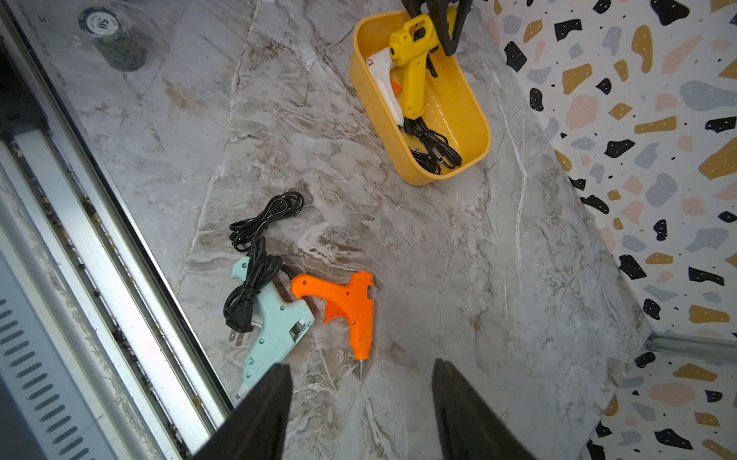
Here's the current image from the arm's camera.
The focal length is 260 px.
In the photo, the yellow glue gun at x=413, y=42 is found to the right of the gripper.
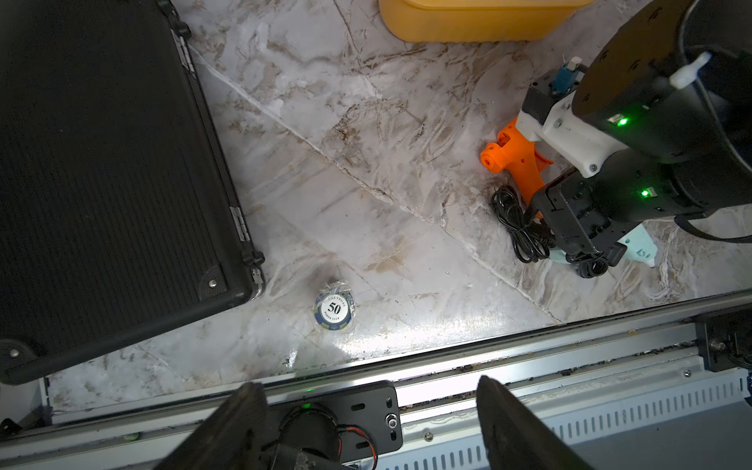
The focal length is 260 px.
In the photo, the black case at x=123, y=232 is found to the left of the gripper.
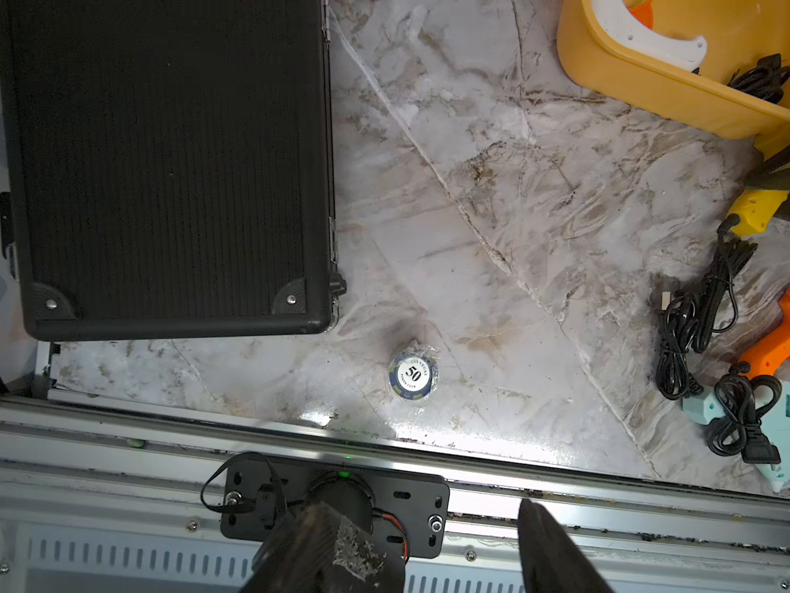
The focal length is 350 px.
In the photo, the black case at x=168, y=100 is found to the left of the gripper.
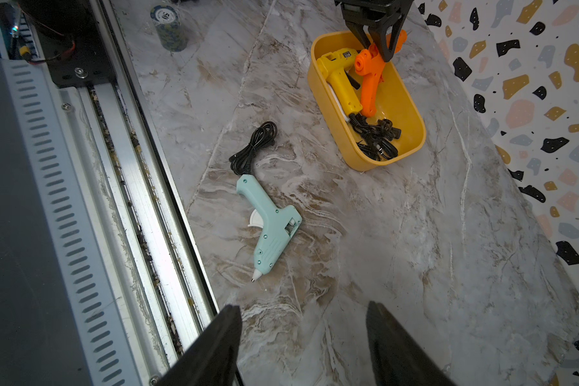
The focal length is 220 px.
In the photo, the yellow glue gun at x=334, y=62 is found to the right of the gripper.
